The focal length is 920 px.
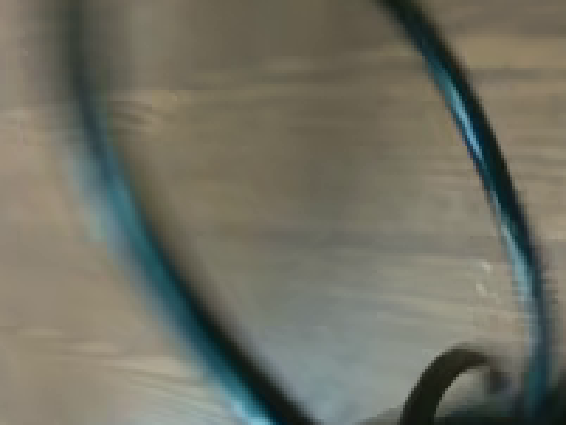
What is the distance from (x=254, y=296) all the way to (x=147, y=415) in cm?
20.7

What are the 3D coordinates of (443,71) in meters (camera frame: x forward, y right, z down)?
(0.319, 0.056, -0.049)

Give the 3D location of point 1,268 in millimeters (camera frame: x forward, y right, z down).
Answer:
(748, -209, 45)

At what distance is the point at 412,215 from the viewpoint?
0.357m

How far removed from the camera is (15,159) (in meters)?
0.644

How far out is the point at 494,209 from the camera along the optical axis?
32.2 centimetres

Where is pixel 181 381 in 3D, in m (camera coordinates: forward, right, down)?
(0.574, -0.060, 0.104)

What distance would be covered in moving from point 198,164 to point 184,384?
16.9 cm

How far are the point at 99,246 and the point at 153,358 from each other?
7.7 cm

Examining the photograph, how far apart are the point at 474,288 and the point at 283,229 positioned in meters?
0.114

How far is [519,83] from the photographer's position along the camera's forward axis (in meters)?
0.294

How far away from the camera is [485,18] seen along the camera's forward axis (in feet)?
0.970

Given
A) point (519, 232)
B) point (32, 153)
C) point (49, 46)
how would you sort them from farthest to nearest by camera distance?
1. point (32, 153)
2. point (49, 46)
3. point (519, 232)

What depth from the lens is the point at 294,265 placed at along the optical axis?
43.4cm

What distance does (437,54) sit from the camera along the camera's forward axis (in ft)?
1.043

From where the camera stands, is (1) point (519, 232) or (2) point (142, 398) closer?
(1) point (519, 232)

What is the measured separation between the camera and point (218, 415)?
55.4cm

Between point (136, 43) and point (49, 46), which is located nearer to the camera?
point (136, 43)

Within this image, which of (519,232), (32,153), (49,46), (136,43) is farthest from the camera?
(32,153)

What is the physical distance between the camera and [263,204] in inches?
17.12

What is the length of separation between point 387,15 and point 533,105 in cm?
6.8

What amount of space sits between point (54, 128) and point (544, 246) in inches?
14.06

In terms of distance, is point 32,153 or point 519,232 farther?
point 32,153
